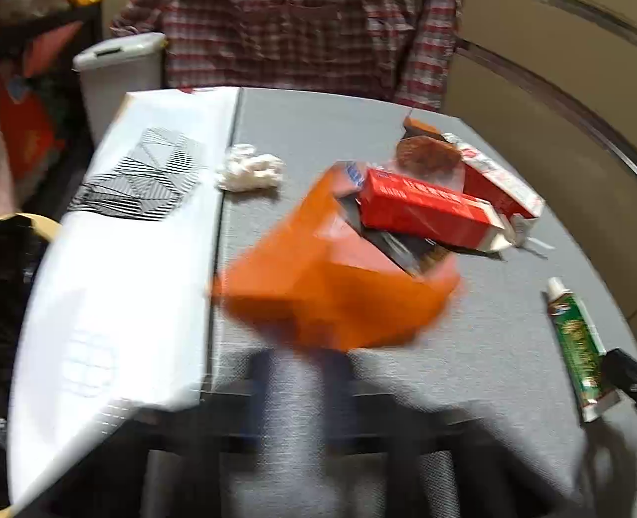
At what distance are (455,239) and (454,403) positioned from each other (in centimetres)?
11.6

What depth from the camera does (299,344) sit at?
0.144 m

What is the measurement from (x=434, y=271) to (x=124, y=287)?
184mm

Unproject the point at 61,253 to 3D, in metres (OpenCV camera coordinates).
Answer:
(-0.154, -0.002, 0.137)

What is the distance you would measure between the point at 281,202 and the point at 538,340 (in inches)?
8.35

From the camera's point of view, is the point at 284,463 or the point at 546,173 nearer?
the point at 284,463

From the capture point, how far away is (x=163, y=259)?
6.17 inches

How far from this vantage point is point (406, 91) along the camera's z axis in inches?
24.63

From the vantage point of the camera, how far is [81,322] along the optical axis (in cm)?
11.8

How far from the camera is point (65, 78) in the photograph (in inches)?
19.88

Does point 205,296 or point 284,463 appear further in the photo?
point 205,296

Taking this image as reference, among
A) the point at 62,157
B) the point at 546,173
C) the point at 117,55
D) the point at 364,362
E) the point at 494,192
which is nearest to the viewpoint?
the point at 364,362

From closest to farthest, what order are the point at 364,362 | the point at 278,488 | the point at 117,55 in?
1. the point at 278,488
2. the point at 364,362
3. the point at 117,55

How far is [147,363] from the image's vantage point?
118 millimetres

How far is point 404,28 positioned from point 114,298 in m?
0.724

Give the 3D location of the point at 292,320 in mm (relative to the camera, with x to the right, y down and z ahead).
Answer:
(-12, 29, 144)

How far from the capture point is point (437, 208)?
0.188 meters

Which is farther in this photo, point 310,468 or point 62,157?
point 62,157

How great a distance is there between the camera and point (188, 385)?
0.118 metres

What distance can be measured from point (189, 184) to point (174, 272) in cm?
7.9

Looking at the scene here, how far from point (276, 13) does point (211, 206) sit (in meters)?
0.755

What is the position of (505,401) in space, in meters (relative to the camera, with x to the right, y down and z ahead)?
(0.109, 0.083, 0.139)

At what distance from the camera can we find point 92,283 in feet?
0.438
